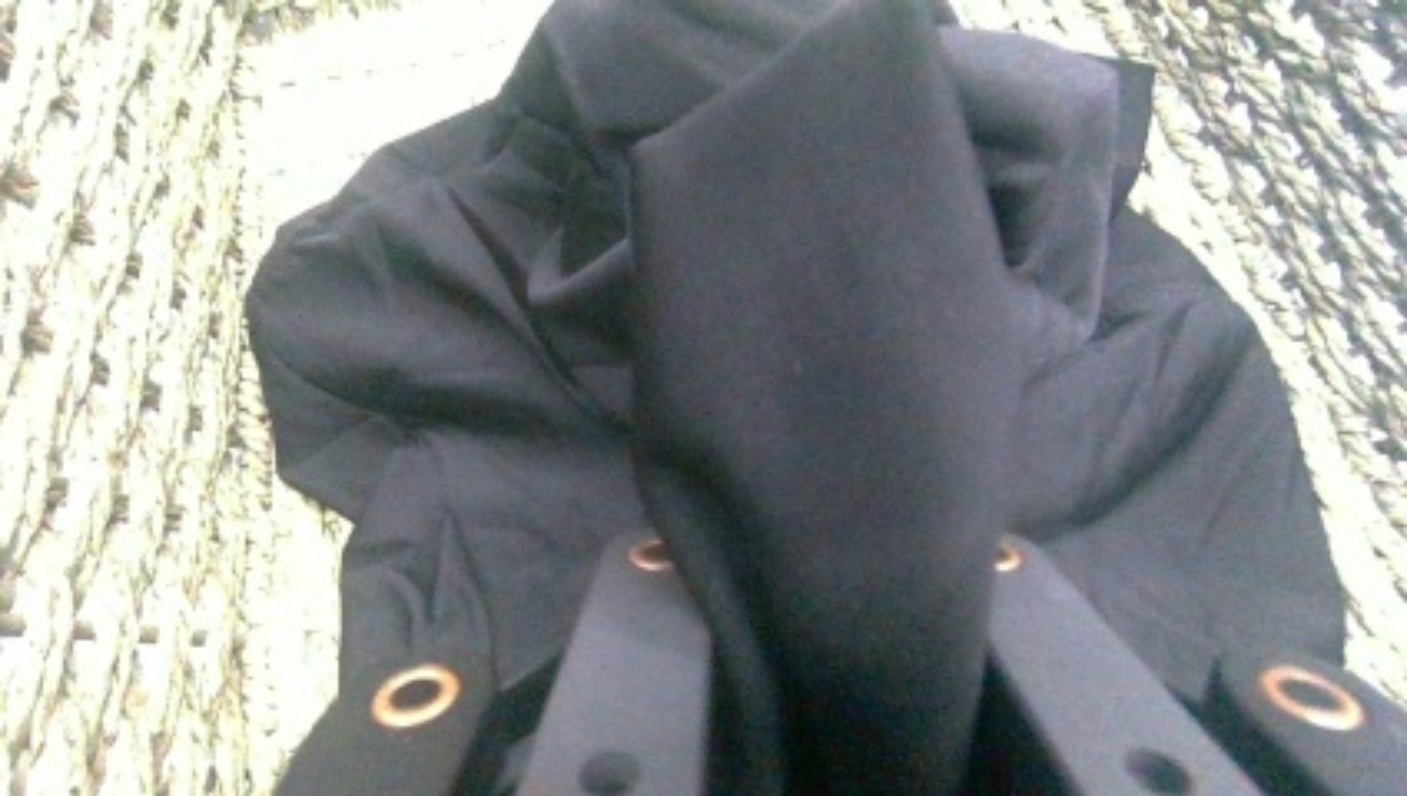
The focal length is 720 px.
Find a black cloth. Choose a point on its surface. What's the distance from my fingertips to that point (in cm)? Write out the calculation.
Where the fingertips would meet: pixel (765, 446), depth ≈ 11.4 cm
Black cloth: pixel (748, 300), depth ≈ 6.6 cm
Forward = object depth - fingertip depth = 6.6 - 11.4 = -4.8 cm
Right of the fingertips ≈ -0.6 cm
Down from the fingertips ≈ -1.6 cm
Distance = √(forward² + right² + down²) = √((-4.8)² + (-0.6)² + (-1.6)²) = 5.1 cm
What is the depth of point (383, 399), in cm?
15.8
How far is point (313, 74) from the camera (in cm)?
20.7
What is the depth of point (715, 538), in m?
0.069
